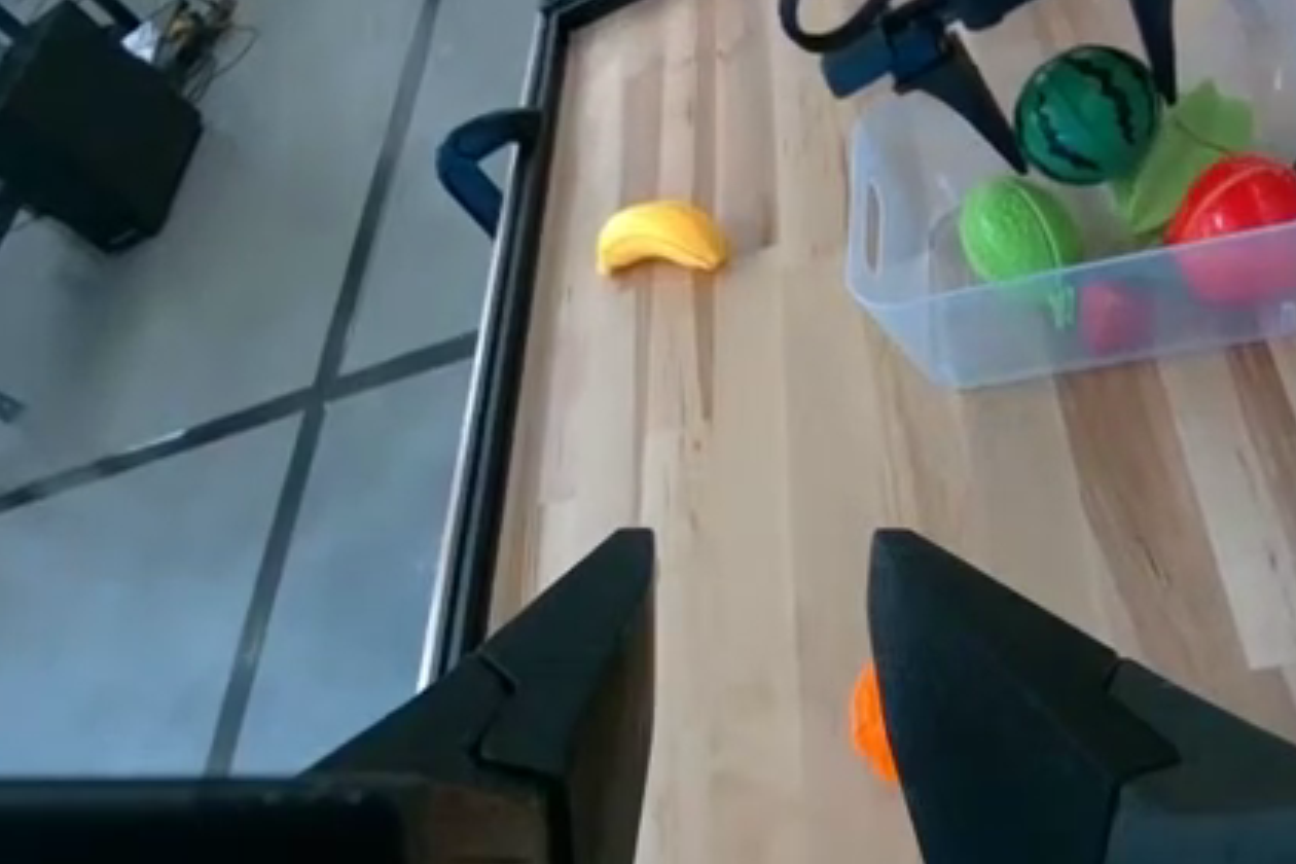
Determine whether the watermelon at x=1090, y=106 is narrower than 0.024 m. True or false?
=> False.
